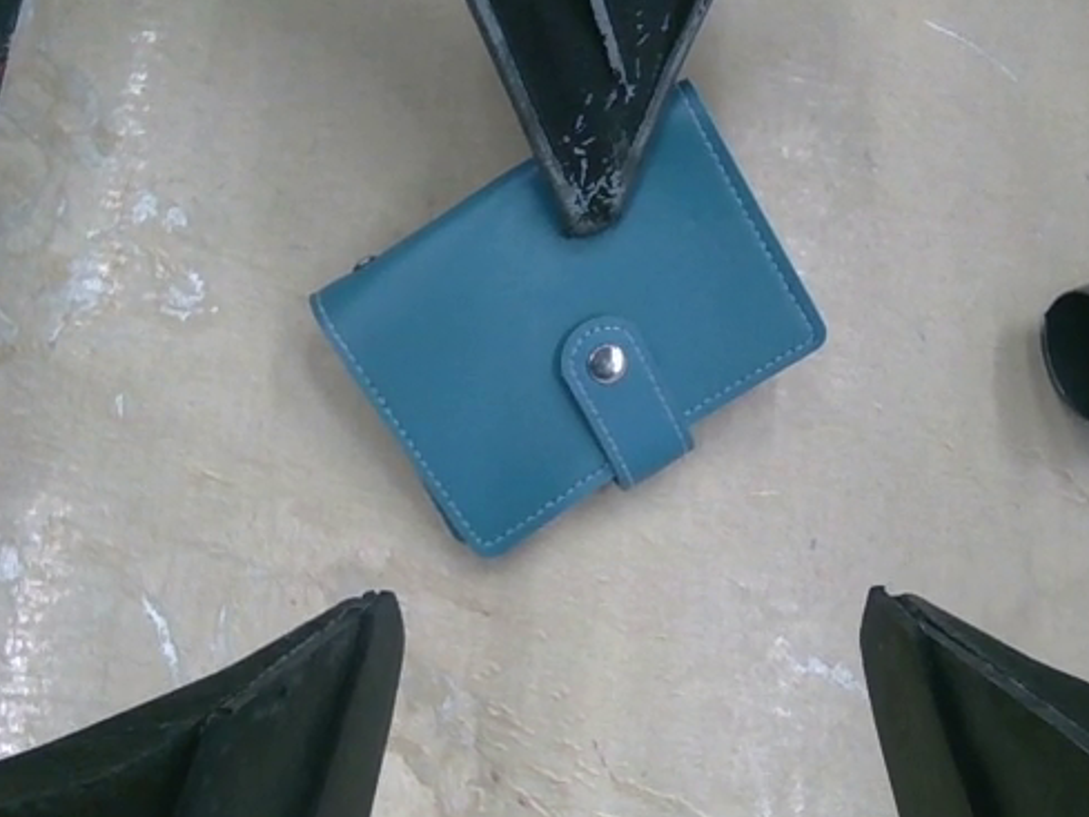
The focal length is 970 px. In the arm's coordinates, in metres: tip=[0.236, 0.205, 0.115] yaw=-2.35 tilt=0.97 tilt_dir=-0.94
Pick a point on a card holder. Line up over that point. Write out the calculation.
Card holder: pixel (546, 348)
Going straight down, the gripper lands at: (533, 627)
Error right in the image: about -0.002 m
Error up in the image: about 0.065 m
Image right, in the arm's axes = (cos(yaw), sin(yaw)) = (cos(-2.35), sin(-2.35)) = (-0.703, -0.711)
Image up, in the arm's axes = (-sin(yaw), cos(yaw)) = (0.711, -0.703)
Move = error right * image right + error up * image up = -0.002 * (-0.703, -0.711) + 0.065 * (0.711, -0.703) = (0.048, -0.044) m
Goal = tip + move = (0.236, 0.205) + (0.048, -0.044) = (0.284, 0.161) m
Distance to move = sqrt(0.048^2 + (-0.044)^2) = 0.065 m
Already lined up (within 0.02 m)? 0.065 >= 0.02, so no
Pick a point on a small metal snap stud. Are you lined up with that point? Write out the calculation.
Small metal snap stud: pixel (604, 363)
Going straight down, the gripper lands at: (533, 627)
Error right in the image: about 0.011 m
Error up in the image: about 0.061 m
Image right, in the arm's axes = (cos(yaw), sin(yaw)) = (cos(-2.35), sin(-2.35)) = (-0.703, -0.711)
Image up, in the arm's axes = (-sin(yaw), cos(yaw)) = (0.711, -0.703)
Move = error right * image right + error up * image up = 0.011 * (-0.703, -0.711) + 0.061 * (0.711, -0.703) = (0.036, -0.051) m
Goal = tip + move = (0.236, 0.205) + (0.036, -0.051) = (0.272, 0.154) m
Distance to move = sqrt(0.036^2 + (-0.051)^2) = 0.062 m
Lined up (within 0.02 m)? 0.062 >= 0.02, so no
